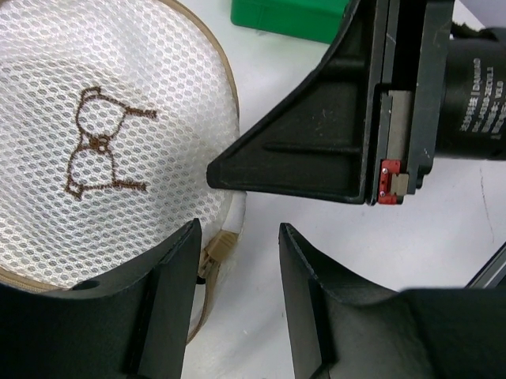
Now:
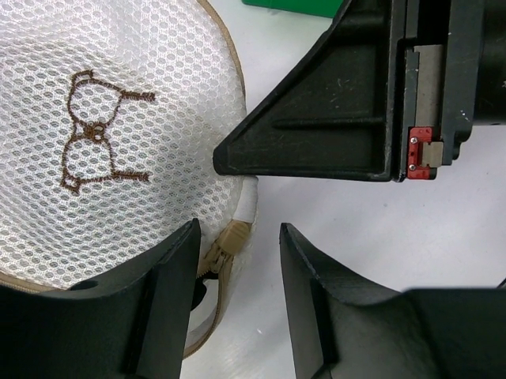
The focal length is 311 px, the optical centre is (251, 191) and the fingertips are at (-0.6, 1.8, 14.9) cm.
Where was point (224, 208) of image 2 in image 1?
[214, 219]
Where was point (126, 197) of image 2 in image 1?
[124, 204]
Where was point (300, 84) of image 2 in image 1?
[289, 113]
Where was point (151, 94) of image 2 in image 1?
[153, 111]
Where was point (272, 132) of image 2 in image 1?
[262, 153]
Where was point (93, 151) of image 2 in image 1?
[97, 161]
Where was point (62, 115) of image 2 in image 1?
[70, 126]
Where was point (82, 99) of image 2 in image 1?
[90, 112]
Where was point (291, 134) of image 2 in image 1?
[279, 156]
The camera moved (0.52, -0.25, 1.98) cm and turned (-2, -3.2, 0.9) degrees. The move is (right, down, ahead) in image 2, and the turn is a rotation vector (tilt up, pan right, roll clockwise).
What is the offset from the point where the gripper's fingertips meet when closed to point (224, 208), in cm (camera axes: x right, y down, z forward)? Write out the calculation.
Same point in image 1: (214, 219)
Lens distortion: small
Corrected for the turn = (214, 219) rotated by (2, 3.2, -0.9) degrees = (232, 208)
Parallax in x = 232 - 224 = 8 px, too small to triangulate
Depth ≈ 15.4 cm
Right of the camera = (x - centre x) × depth / focal length = (224 - 251) × 15.4 / 311 = -1.3 cm
Down from the camera = (y - centre y) × depth / focal length = (208 - 191) × 15.4 / 311 = 0.8 cm
From the fingertips = (right, down, depth) - fingertips = (-1.3, 0.8, 15.4) - (-0.6, 1.8, 14.9) = (-0.7, -1.0, 0.5) cm
Between the fingers? maybe
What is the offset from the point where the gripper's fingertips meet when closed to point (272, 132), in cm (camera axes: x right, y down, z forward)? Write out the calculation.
Same point in image 1: (262, 153)
Lens distortion: small
Corrected for the turn = (262, 153) rotated by (2, 3.2, -0.9) degrees = (279, 141)
Parallax in y = 141 - 132 = 9 px, too small to triangulate
Depth ≈ 14.3 cm
Right of the camera = (x - centre x) × depth / focal length = (272 - 251) × 14.3 / 311 = 1.0 cm
Down from the camera = (y - centre y) × depth / focal length = (132 - 191) × 14.3 / 311 = -2.7 cm
From the fingertips = (right, down, depth) - fingertips = (1.0, -2.7, 14.3) - (-0.6, 1.8, 14.9) = (1.6, -4.5, -0.6) cm
Between the fingers? no
